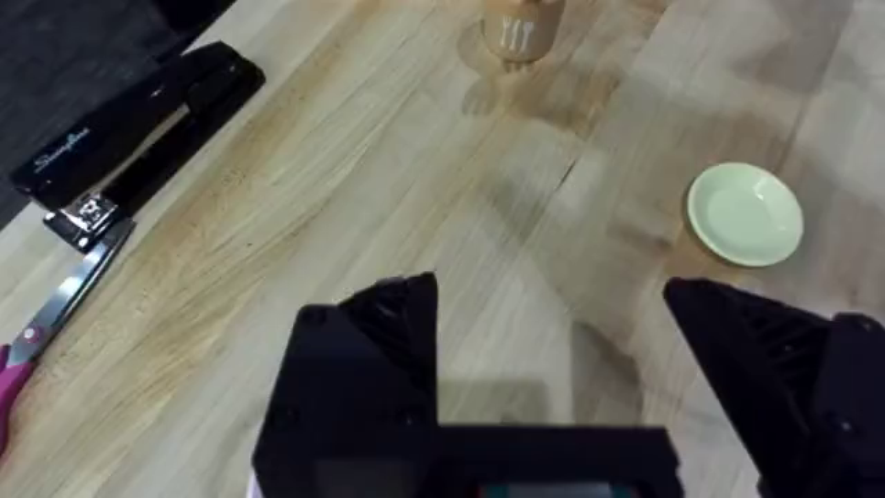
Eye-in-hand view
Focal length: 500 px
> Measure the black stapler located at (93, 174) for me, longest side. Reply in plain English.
The longest measurement of the black stapler located at (93, 174) is around 17.0 cm.
